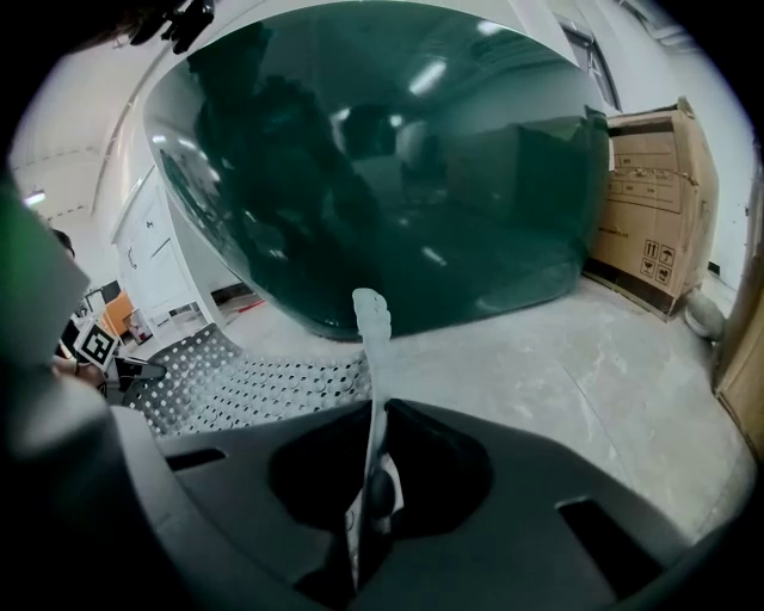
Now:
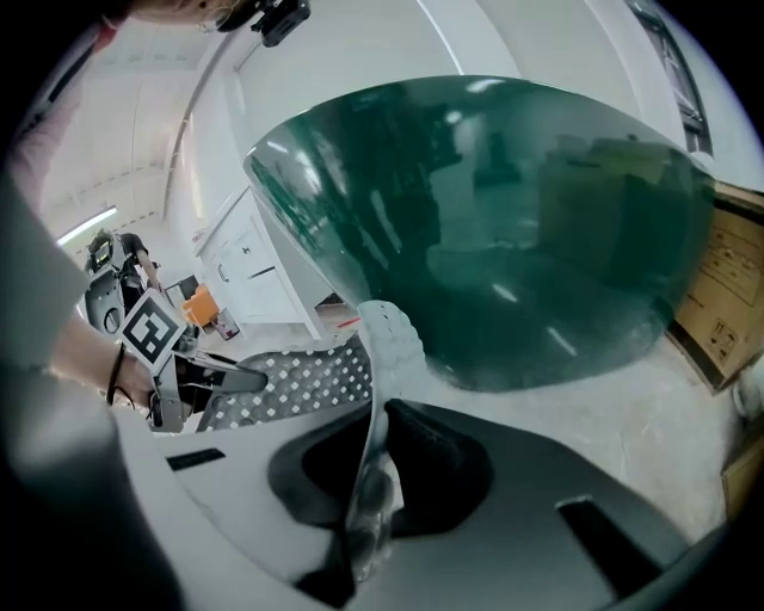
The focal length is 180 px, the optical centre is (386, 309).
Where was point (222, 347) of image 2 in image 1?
[137, 351]
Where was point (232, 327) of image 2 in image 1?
[144, 329]
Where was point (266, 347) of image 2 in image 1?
[169, 341]
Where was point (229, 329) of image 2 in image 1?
[142, 332]
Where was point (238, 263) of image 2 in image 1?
[142, 241]
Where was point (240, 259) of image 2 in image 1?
[144, 236]
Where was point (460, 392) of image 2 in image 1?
[333, 344]
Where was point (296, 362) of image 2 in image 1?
moved
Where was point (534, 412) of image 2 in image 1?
[424, 355]
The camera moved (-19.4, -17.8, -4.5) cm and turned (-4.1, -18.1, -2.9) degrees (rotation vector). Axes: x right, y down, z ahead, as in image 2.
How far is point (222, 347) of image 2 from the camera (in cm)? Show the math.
Match in image 1: (137, 351)
Lens distortion: too large to triangulate
Estimated depth ~ 133.5 cm
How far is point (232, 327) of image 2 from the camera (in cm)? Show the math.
Match in image 1: (144, 329)
Lens distortion: too large to triangulate
Estimated depth ~ 146.4 cm
